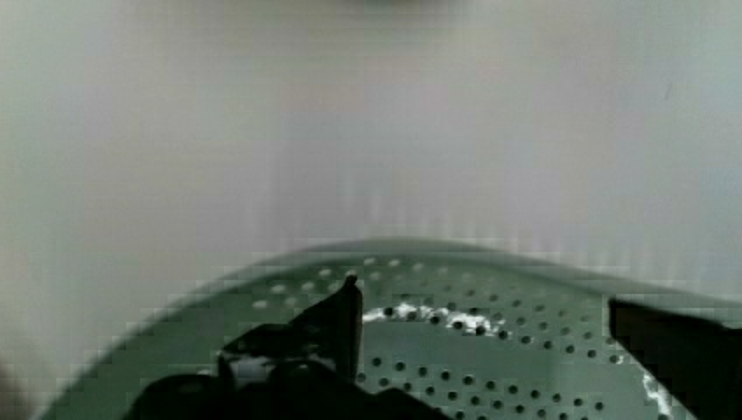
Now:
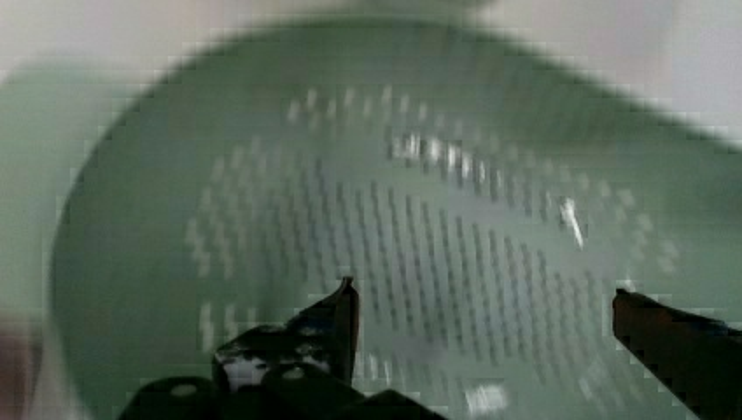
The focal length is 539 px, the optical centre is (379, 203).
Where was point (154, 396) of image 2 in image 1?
on the gripper
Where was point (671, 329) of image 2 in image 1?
on the gripper
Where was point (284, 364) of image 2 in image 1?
on the gripper
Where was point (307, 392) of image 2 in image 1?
on the gripper
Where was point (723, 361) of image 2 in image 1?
on the gripper
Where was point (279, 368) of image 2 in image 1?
on the gripper
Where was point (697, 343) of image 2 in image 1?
on the gripper
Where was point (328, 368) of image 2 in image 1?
on the gripper
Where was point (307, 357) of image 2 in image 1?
on the gripper
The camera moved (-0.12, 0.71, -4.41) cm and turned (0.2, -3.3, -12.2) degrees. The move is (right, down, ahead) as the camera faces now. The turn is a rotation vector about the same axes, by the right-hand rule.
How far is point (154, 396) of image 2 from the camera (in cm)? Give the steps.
Match in image 1: it moves with the camera, so can't triangulate
Estimated depth: about 9.2 cm
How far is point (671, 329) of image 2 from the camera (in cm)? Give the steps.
Match in image 1: it moves with the camera, so can't triangulate
Estimated depth: about 14.1 cm
